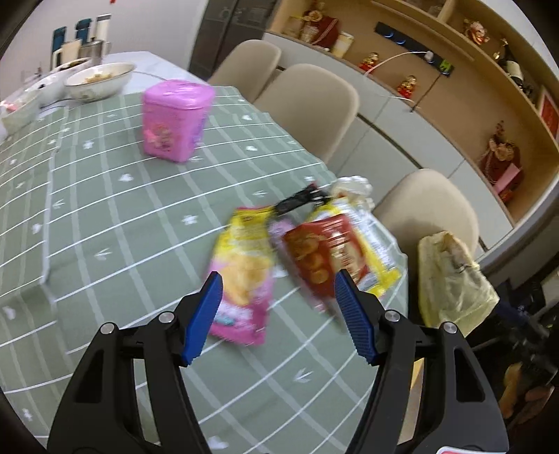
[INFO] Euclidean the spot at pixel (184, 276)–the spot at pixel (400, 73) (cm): 130.0
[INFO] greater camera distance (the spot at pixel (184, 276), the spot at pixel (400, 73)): spot at pixel (400, 73)
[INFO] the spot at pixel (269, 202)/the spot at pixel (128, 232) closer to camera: spot at pixel (128, 232)
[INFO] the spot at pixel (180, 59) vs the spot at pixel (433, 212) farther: spot at pixel (180, 59)
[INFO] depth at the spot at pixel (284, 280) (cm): 21.2
